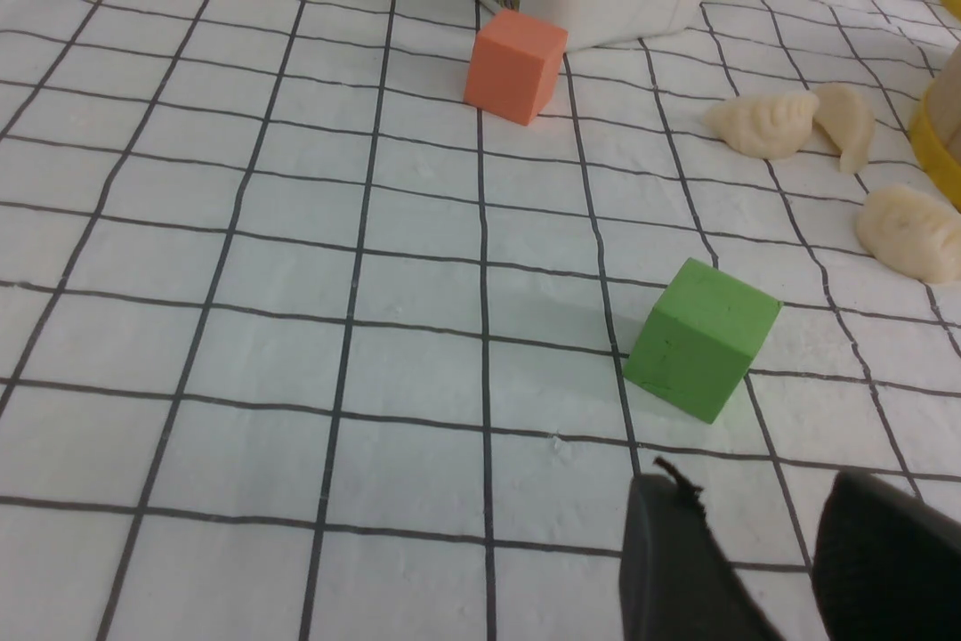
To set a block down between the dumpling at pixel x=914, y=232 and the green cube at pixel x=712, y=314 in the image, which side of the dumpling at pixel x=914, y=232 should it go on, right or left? Left.
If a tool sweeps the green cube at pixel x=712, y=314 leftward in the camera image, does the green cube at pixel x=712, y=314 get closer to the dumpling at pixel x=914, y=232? No.
